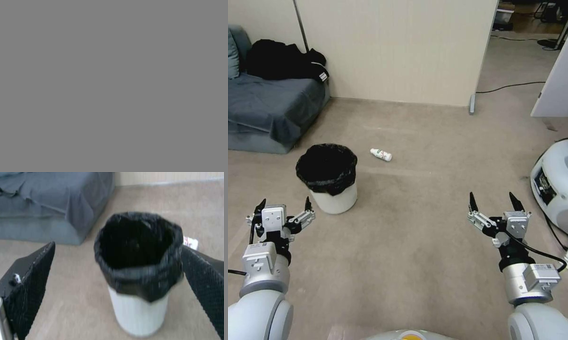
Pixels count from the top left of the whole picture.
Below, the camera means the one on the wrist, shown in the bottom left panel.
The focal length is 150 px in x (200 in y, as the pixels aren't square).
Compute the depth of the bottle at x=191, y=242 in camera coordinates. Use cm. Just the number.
71.5
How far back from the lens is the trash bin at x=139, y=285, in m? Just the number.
0.351
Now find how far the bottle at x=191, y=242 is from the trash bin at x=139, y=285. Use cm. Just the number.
48.4
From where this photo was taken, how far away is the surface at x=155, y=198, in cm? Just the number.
114.1
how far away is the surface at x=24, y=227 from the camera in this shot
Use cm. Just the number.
100.0
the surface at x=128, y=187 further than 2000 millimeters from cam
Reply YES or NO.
NO.
